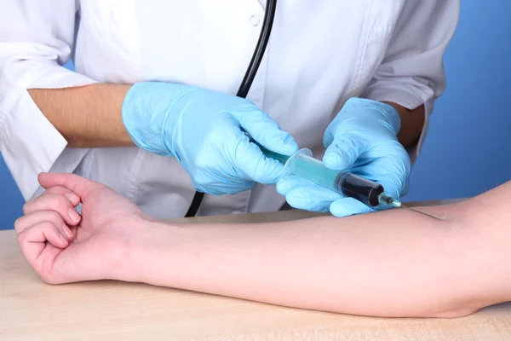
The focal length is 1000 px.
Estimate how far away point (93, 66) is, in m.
0.913
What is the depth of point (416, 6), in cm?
96.4
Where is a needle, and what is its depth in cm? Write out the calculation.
Position in the image: (400, 205)
Opposite edges: (380, 196), (441, 219)
Apparent size = sqrt((441 - 380)^2 + (219 - 196)^2) = 65 px
Actual size ≈ 4.7 cm
Distance = focal length * actual size / apparent size = 1000 * 4.7 / 65 = 72.3 cm
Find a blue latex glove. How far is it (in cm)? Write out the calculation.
Position in the image: (205, 135)
Opposite edges: (123, 102), (282, 165)
Apparent size = sqrt((282 - 123)^2 + (165 - 102)^2) = 171 px
Actual size ≈ 13.8 cm
Distance = focal length * actual size / apparent size = 1000 * 13.8 / 171 = 80.7 cm
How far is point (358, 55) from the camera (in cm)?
90.4
